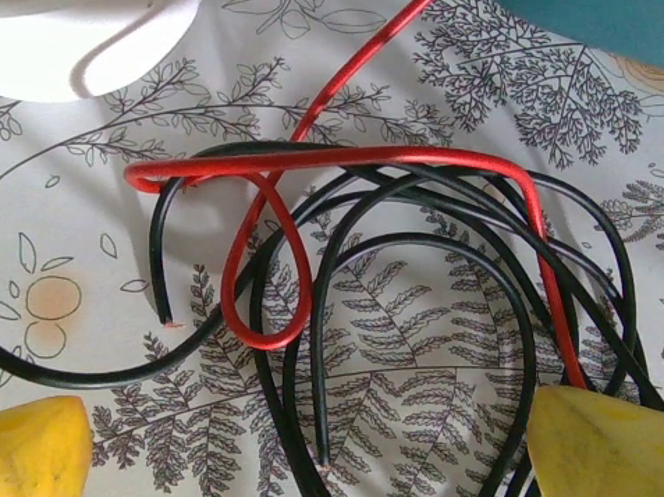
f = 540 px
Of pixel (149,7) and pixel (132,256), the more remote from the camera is pixel (132,256).
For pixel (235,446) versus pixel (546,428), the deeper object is pixel (235,446).
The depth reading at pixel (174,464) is 13.0 cm.
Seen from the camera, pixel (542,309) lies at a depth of 16.1 cm.
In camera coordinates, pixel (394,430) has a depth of 14.5 cm.
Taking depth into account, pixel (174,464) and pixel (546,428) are 8.5 cm apart.
